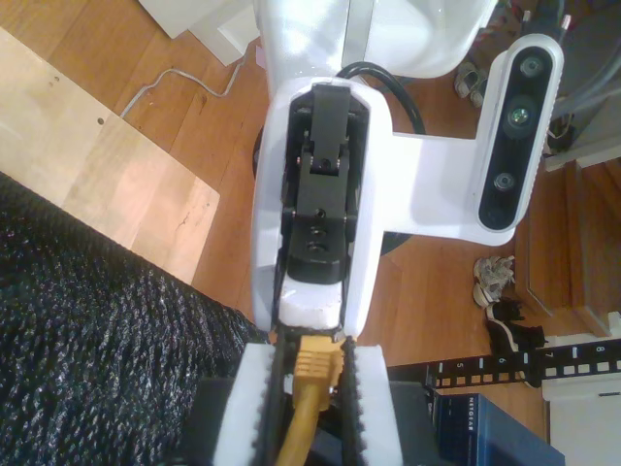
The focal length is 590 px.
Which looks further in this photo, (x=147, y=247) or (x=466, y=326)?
(x=466, y=326)

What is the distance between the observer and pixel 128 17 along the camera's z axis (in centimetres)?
197.4

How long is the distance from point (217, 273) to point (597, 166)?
152.69 inches

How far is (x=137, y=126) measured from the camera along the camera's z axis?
1924 millimetres

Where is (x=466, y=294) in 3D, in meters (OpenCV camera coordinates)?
(0.948, 0.406, 3.778)

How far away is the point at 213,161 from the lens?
2.160 metres

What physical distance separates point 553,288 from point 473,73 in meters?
1.682

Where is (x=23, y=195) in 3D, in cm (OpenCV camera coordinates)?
(-24.5, -2.9, 49.7)

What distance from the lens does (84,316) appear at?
51.1 cm

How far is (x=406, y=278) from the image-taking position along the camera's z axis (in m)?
3.212

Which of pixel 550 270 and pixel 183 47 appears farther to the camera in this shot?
pixel 550 270

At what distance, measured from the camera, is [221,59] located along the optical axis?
7.631 feet

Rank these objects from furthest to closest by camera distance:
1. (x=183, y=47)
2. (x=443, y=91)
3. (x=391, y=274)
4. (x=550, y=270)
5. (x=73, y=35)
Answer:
(x=550, y=270), (x=443, y=91), (x=391, y=274), (x=183, y=47), (x=73, y=35)

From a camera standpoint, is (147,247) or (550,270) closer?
(147,247)

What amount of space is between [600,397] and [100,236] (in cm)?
391.0

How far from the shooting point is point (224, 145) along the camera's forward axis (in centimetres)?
222.0

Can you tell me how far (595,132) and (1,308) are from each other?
5034 millimetres

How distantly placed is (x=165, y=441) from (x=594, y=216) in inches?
188.86

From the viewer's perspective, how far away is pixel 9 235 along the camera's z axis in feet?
1.572

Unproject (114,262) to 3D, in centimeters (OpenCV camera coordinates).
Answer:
(-18.6, 2.9, 54.4)

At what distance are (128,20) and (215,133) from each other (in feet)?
1.550

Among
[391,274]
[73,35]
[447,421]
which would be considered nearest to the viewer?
[447,421]

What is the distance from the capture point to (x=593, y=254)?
454.0 cm
